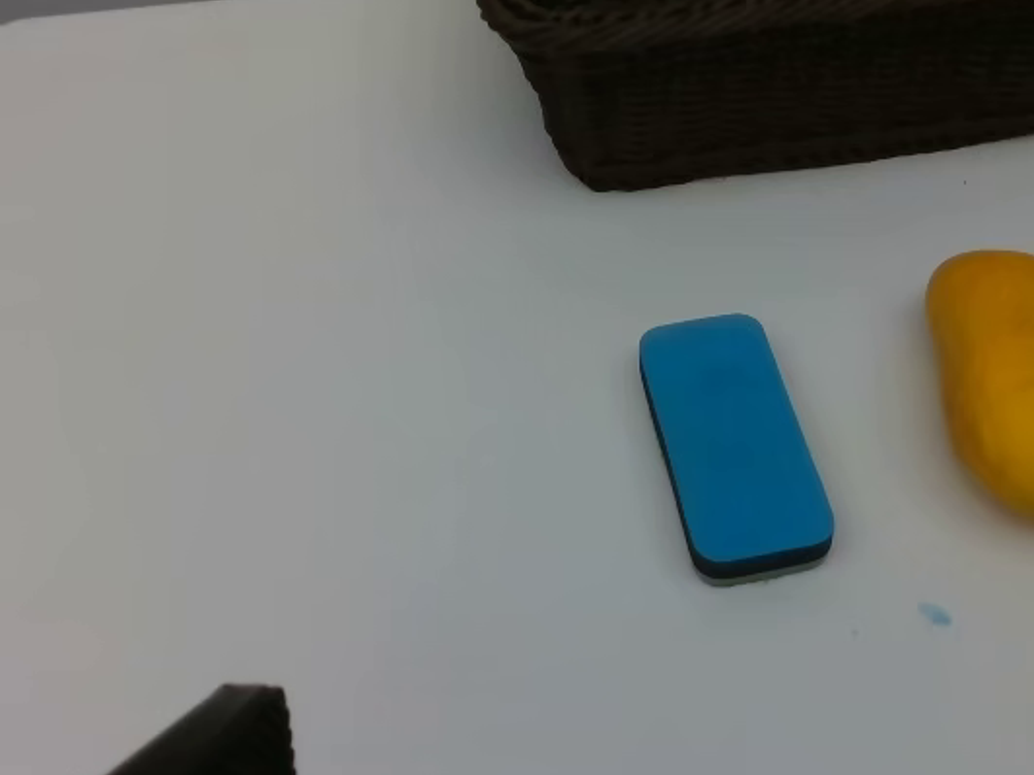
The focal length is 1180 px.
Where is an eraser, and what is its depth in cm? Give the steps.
Position in the image: (735, 447)
Edge pixels: (666, 466), (801, 427)
Size in pixels = √((801 − 666)² + (466 − 427)²) = 141 px
Actual size ≈ 5.0 cm
Depth = focal length × actual size / size in pixels = 1180 × 5.0 / 141 = 41.8 cm
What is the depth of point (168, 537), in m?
0.424
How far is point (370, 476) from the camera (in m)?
0.435
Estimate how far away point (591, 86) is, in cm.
46.8
